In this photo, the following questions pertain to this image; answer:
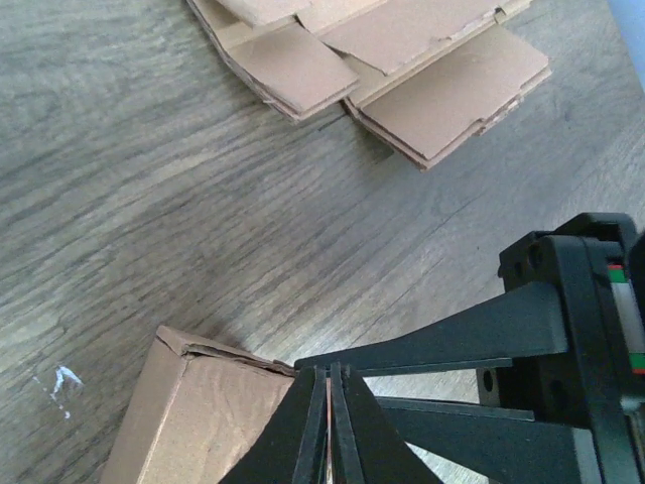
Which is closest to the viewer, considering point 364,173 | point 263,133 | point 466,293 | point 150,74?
point 150,74

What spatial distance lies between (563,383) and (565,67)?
39.9 centimetres

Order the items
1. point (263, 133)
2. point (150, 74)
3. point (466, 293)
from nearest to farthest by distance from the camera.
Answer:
point (150, 74), point (263, 133), point (466, 293)

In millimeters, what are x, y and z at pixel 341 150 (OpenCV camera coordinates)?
(10, -62, 260)

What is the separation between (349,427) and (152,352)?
14.2 cm

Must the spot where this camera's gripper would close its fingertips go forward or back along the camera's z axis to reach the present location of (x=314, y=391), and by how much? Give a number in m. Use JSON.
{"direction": "back", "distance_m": 0.018}

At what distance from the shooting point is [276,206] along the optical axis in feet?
0.77

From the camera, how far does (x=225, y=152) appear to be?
0.22m

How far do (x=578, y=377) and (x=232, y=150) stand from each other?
0.19 m

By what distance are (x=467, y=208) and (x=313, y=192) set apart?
132 millimetres

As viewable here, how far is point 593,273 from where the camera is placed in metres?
0.11

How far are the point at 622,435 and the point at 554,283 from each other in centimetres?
3.9

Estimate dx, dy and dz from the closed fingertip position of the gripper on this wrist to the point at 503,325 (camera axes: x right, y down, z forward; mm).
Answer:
(48, -13, 13)

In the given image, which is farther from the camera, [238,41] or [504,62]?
[504,62]

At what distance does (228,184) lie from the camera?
22.3 centimetres

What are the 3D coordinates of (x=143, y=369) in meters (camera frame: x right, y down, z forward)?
(-0.086, 0.058, 0.183)

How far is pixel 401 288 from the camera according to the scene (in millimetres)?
271

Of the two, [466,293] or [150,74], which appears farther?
[466,293]

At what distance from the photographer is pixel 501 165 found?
13.05 inches

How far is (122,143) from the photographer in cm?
19.9

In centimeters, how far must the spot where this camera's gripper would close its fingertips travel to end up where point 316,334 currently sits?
14.5

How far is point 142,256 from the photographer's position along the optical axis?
19.9cm

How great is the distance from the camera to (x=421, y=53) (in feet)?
0.78

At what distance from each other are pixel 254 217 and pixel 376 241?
0.09m

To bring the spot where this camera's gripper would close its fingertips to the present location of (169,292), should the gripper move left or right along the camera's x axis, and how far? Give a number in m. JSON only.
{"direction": "left", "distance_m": 0.081}

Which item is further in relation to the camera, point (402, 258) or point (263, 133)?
point (402, 258)

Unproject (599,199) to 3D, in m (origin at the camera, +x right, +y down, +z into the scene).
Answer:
(0.277, -0.047, 0.396)
